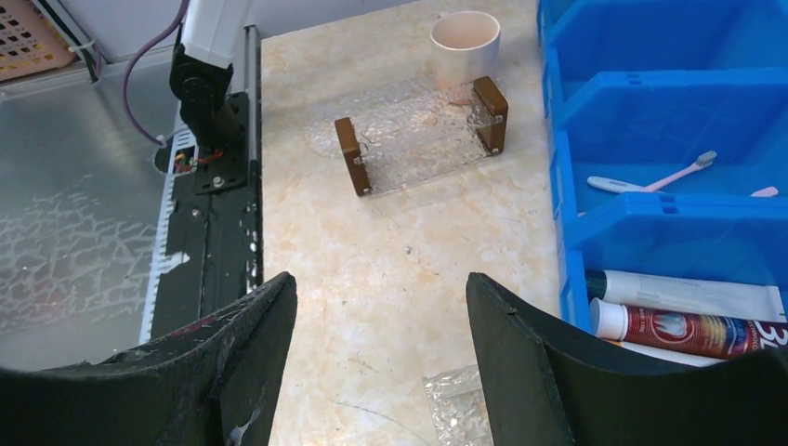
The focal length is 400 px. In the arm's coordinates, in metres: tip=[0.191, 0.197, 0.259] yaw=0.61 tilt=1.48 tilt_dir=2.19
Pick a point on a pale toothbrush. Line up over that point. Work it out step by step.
Pale toothbrush: pixel (704, 160)
Where the gripper would land: (417, 412)
Error right in the picture ≈ 0.319 m
Error up in the picture ≈ 0.235 m
Picture right, in the arm's axes = (cos(yaw), sin(yaw)) = (cos(0.61), sin(0.61)) = (0.820, 0.573)
Picture up, in the arm's axes = (-sin(yaw), cos(yaw)) = (-0.573, 0.820)
Move = error right × picture right + error up × picture up = 0.319 × (0.820, 0.573) + 0.235 × (-0.573, 0.820) = (0.127, 0.375) m
Goal = tip + move = (0.191, 0.197) + (0.127, 0.375) = (0.318, 0.572) m
Distance to move = √(0.127² + 0.375²) = 0.396 m
Lined up to begin with (within 0.02 m)? 0.396 ≥ 0.02, so no
